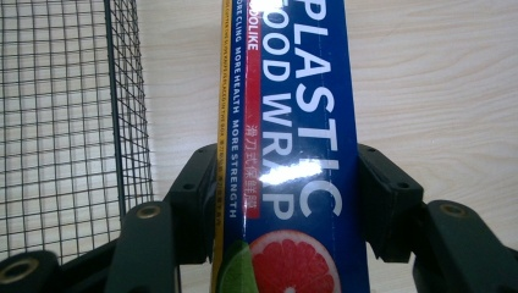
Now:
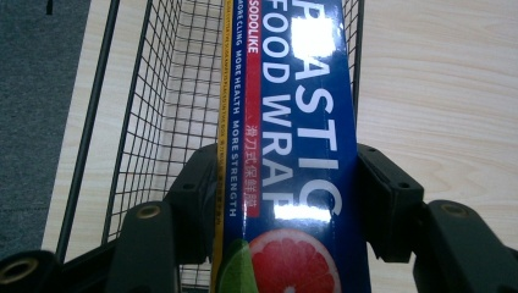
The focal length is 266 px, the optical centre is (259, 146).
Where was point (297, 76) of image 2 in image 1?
moved
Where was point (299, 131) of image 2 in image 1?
moved
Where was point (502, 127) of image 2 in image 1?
[361, 124]
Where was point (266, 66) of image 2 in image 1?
moved
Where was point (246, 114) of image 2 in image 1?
moved
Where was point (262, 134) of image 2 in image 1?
moved
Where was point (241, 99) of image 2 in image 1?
moved
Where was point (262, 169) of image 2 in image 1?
moved
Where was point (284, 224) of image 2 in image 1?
moved
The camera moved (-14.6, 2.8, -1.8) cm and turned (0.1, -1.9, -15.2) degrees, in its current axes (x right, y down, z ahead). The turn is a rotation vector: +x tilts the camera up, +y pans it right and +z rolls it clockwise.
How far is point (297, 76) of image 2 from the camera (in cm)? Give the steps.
Same point in image 1: it moved, so can't triangulate
Depth: about 9.6 cm
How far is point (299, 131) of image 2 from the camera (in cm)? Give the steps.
Same point in image 1: it moved, so can't triangulate
Depth: about 8.9 cm
